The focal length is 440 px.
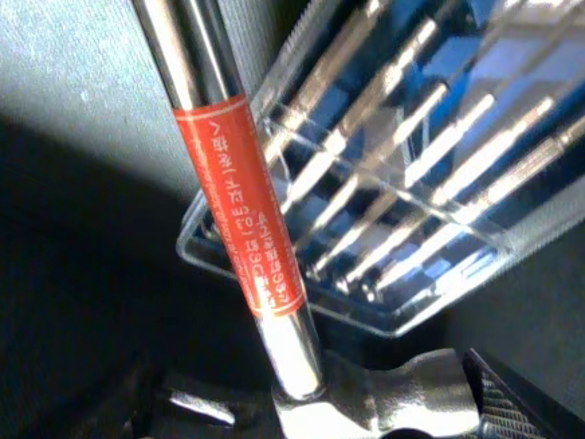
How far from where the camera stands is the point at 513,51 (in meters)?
0.081

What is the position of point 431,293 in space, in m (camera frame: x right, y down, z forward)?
(0.043, 0.023, 0.134)

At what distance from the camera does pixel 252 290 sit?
6.9cm

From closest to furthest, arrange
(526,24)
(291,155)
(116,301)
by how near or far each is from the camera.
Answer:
(526,24) → (291,155) → (116,301)

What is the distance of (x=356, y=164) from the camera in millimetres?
102

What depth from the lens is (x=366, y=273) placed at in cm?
13.0

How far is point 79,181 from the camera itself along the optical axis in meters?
0.115

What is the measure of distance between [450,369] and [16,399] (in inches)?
3.96

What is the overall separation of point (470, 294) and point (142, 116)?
0.115 metres

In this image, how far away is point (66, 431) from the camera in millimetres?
61

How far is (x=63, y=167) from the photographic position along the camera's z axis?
112mm

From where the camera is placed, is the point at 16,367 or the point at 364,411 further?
the point at 16,367

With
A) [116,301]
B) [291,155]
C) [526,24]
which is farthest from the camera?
[116,301]

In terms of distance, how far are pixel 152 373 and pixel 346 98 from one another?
70 millimetres

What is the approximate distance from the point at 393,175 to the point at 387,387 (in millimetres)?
48

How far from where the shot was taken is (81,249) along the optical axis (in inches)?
5.21

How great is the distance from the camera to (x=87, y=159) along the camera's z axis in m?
0.110

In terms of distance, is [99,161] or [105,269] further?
[105,269]

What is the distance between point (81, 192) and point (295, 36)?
7.2cm

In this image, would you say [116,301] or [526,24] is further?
[116,301]

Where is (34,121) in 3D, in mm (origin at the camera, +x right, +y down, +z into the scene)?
(-61, -23, 103)

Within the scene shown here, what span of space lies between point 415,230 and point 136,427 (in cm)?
8.0

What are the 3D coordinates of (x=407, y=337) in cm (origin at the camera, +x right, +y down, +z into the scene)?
(4.2, 4.3, 15.6)
